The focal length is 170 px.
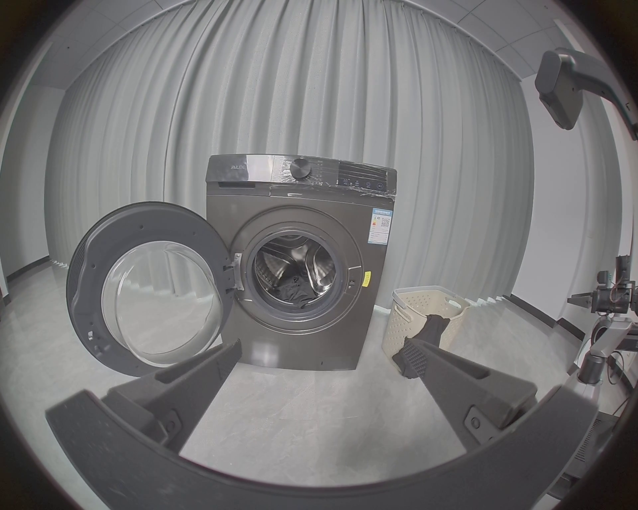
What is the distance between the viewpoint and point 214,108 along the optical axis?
0.771 metres

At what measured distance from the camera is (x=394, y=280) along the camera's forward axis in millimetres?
1167

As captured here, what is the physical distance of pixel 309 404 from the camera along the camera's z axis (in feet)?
1.732

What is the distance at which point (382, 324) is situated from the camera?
3.487ft

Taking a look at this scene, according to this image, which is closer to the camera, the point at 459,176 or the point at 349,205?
the point at 349,205

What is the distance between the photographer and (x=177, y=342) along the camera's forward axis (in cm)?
67.6

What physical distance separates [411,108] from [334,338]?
1439 mm

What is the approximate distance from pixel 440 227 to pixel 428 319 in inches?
33.60

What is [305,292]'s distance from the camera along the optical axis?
0.680 metres

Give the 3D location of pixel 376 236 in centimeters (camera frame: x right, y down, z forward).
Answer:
(18.1, -5.6, 52.1)

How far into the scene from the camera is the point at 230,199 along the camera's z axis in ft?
1.552

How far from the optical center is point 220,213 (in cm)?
48.5

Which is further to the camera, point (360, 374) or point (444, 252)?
point (444, 252)

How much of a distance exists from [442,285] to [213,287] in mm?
1564

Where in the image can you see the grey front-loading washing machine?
(300, 265)

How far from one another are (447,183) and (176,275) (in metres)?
2.048

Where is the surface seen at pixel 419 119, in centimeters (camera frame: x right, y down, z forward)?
(66.5, -89.6, 85.6)

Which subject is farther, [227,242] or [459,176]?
[459,176]
